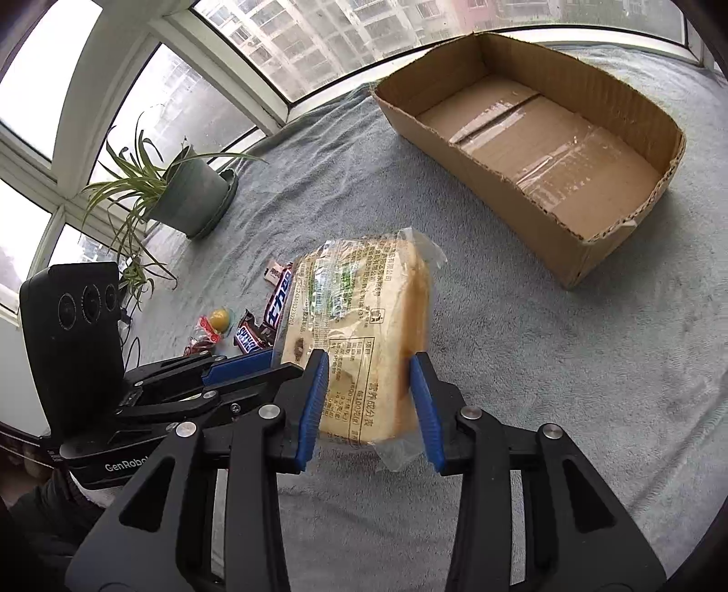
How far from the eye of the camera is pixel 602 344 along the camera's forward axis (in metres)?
0.124

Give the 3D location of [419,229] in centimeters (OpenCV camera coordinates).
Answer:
(4.4, -4.7, 22.0)

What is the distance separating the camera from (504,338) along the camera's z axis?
15.9 centimetres

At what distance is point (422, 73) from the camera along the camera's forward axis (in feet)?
0.758

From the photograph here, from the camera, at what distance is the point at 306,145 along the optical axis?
36.2 cm

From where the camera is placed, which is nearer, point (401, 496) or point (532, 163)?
point (401, 496)

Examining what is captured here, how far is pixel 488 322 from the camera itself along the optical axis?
6.62 inches

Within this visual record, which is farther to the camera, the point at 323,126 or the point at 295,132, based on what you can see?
the point at 295,132

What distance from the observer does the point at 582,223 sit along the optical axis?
0.150m

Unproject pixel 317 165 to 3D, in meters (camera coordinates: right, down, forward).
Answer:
(-0.059, -0.149, 0.318)

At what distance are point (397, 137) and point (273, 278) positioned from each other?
202 millimetres

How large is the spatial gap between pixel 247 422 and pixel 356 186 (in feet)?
0.818

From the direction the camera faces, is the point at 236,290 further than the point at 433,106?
Yes

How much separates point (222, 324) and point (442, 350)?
0.244 metres

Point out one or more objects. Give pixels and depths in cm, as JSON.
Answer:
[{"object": "cardboard box", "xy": [592, 255], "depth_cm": 10.7}, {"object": "grey towel", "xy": [546, 364], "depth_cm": 14.0}, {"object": "wrapped bread loaf", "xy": [364, 337], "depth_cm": 12.4}]

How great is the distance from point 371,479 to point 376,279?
0.142 meters

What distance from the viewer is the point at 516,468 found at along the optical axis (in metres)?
0.062

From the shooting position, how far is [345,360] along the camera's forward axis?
12.6 centimetres
